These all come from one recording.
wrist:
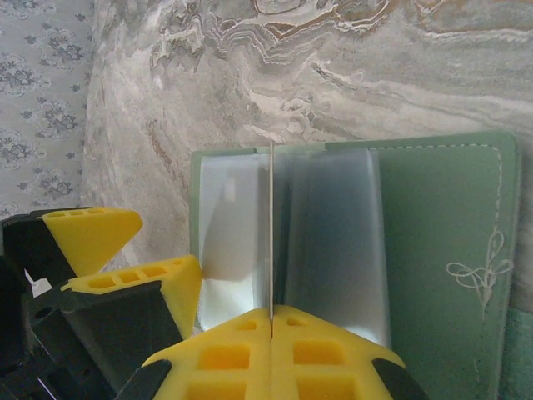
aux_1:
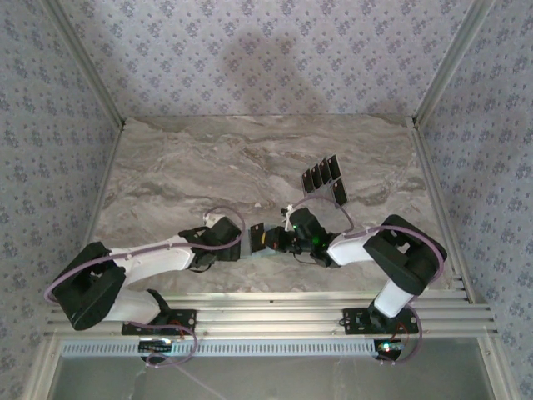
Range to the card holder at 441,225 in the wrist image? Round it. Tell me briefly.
9 cm or so.
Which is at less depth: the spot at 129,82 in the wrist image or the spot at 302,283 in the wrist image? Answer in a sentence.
That's the spot at 302,283 in the wrist image.
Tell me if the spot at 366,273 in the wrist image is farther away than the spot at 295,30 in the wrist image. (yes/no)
No
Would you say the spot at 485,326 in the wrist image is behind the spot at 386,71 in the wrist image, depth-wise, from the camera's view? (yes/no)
No
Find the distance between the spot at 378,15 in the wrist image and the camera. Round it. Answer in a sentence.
It's about 11 cm away.
